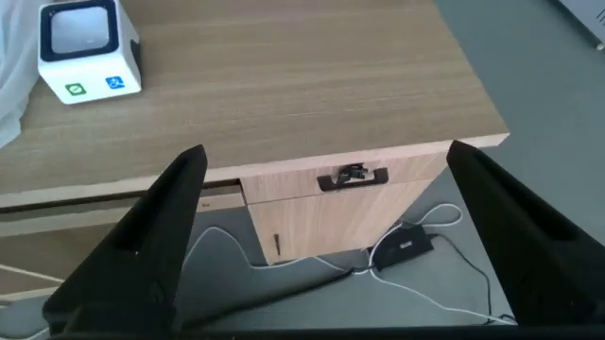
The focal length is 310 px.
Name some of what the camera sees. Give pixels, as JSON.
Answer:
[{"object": "drawer lock", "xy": [352, 176]}]

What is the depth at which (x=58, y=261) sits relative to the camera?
0.76 m

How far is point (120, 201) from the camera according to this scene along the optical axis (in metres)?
0.40
